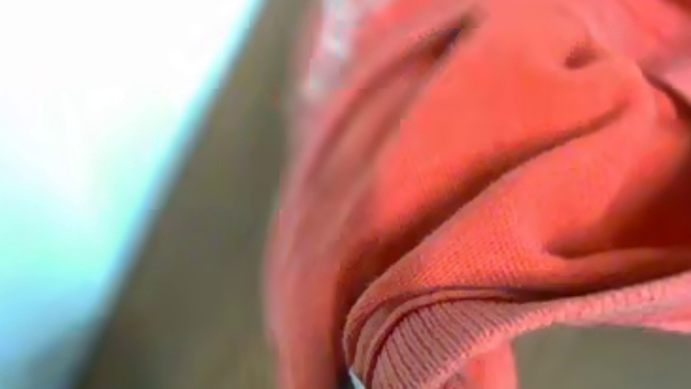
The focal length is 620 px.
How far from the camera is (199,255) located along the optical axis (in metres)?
0.408

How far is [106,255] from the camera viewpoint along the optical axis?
1.380ft

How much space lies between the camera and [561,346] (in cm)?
27.6

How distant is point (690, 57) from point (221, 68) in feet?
0.865

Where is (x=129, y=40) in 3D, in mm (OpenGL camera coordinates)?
(-108, 78, -318)

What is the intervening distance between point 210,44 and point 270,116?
0.173ft

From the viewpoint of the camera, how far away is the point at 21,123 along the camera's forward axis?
308mm

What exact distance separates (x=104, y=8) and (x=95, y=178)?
109 millimetres

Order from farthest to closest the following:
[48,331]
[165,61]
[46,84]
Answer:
[48,331] → [165,61] → [46,84]

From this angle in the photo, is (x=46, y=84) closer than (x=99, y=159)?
Yes

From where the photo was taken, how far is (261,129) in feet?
1.209

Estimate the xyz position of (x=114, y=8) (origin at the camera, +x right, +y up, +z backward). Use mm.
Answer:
(-109, 88, -300)

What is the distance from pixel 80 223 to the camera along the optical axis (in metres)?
0.384

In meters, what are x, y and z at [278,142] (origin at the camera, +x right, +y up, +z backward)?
(-0.038, 0.030, -0.362)

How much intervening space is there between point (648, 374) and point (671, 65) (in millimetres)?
136

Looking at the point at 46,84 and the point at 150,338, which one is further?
the point at 150,338

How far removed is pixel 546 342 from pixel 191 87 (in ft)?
0.799

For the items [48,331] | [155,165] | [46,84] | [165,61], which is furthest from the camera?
[48,331]

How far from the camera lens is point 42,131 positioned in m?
0.319

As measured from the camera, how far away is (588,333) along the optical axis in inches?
10.56

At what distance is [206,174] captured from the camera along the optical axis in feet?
1.305
